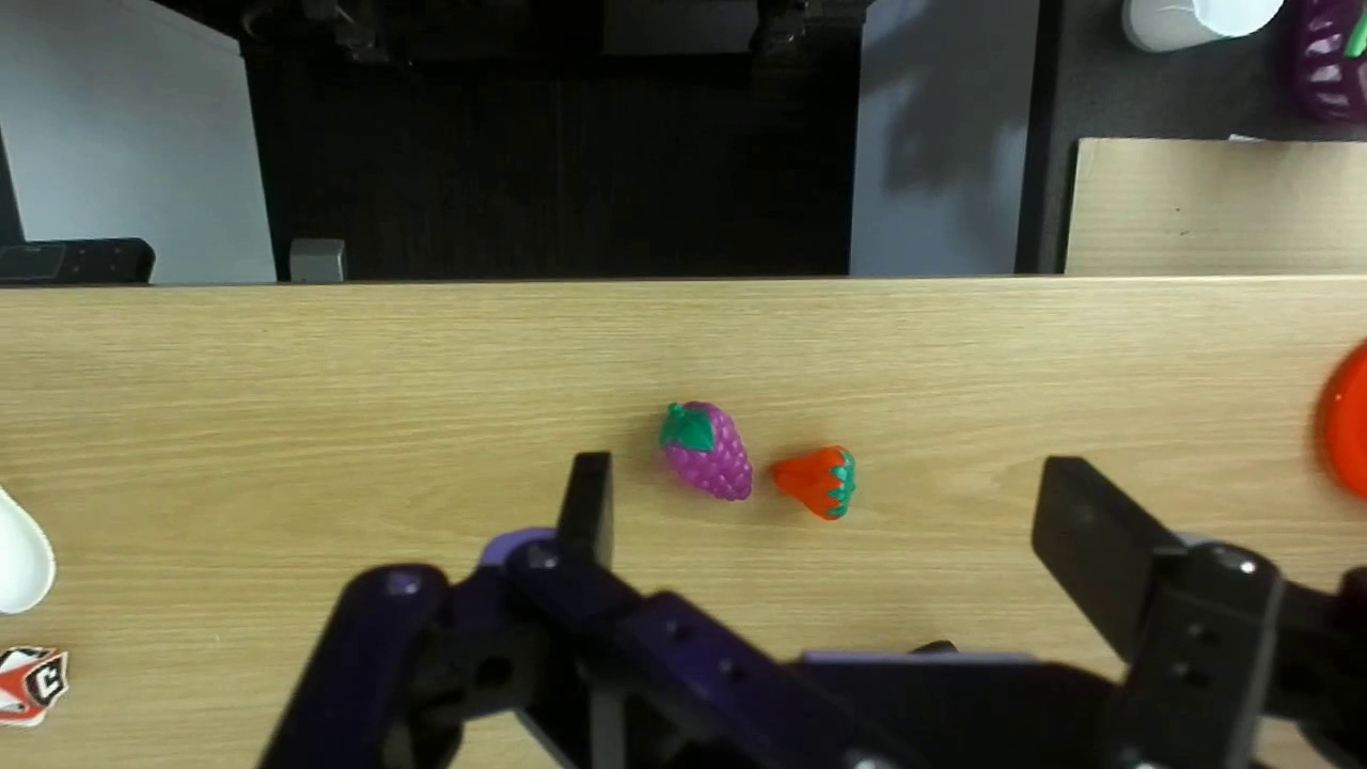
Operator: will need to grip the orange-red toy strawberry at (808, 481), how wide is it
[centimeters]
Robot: 5.1 cm.
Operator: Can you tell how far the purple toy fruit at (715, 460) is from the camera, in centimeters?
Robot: 46.4 cm.
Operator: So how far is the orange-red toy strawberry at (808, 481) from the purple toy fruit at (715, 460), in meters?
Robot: 0.064 m.
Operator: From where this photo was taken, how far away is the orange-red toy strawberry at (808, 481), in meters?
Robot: 0.484 m.
